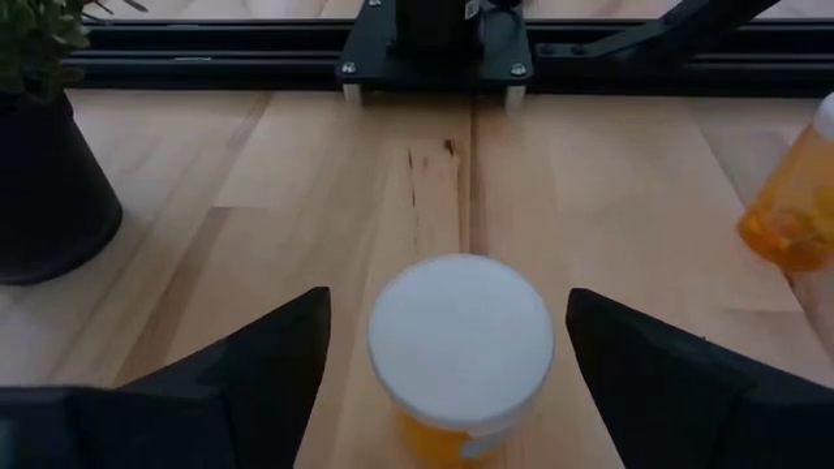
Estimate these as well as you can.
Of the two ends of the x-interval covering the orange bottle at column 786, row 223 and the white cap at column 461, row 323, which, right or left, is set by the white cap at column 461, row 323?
left
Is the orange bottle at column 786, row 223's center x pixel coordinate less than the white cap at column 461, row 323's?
no
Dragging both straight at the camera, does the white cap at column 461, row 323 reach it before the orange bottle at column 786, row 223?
yes
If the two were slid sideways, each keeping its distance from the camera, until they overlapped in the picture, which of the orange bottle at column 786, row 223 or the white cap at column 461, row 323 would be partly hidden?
the orange bottle
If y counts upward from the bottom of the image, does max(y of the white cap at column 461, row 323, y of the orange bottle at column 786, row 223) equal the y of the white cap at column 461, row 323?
no
